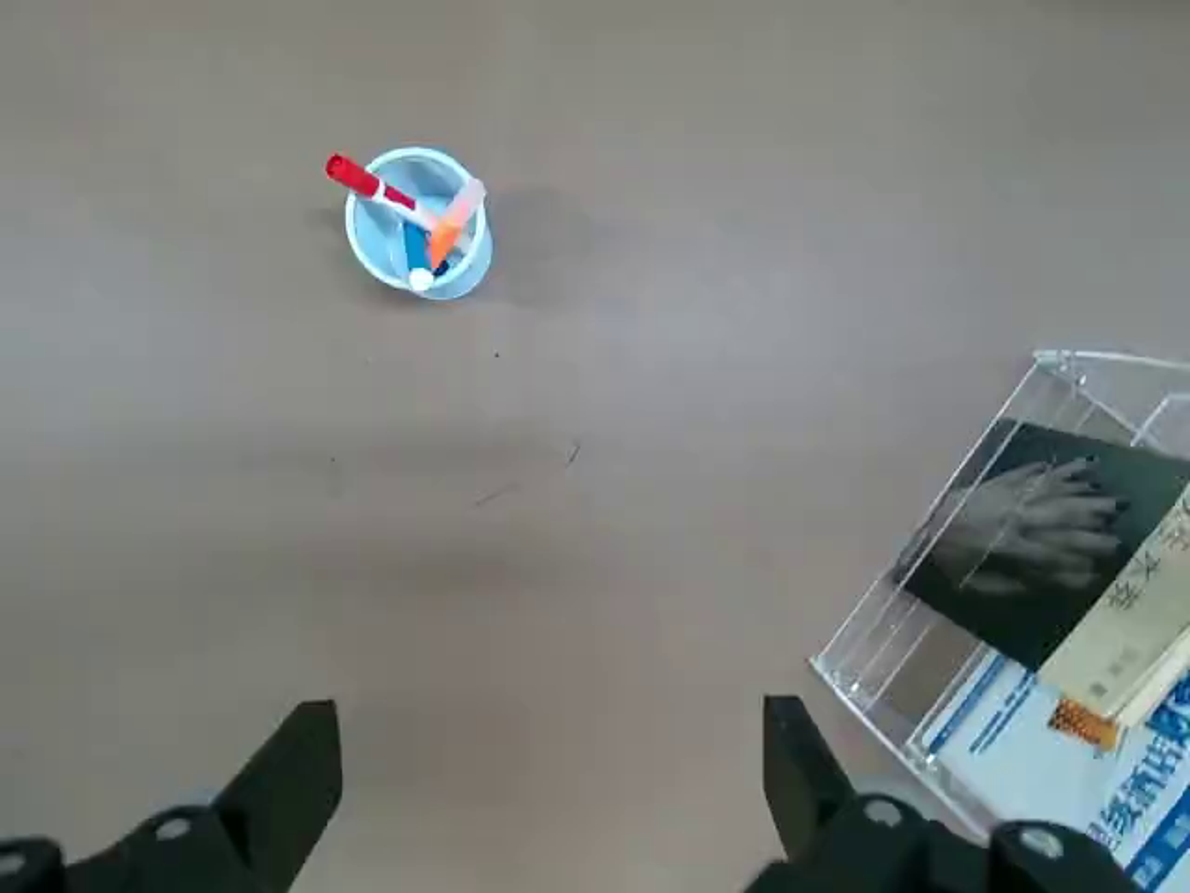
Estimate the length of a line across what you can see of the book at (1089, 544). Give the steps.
True size ≈ 16.0 cm
Endpoints: (1014, 657), (1152, 452)
Apparent size = √((1152 − 1014)² + (657 − 452)²) = 247 px
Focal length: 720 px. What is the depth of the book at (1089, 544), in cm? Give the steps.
Distance = focal length × true size ÷ apparent size = 720 × 16.0 ÷ 247 = 46.6 cm
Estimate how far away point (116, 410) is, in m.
0.57
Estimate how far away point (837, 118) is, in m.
0.56
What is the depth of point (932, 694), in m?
0.60
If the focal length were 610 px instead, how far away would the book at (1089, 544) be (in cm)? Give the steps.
Distance = focal length × true size ÷ apparent size = 610 × 16.0 ÷ 247 = 39.5 cm
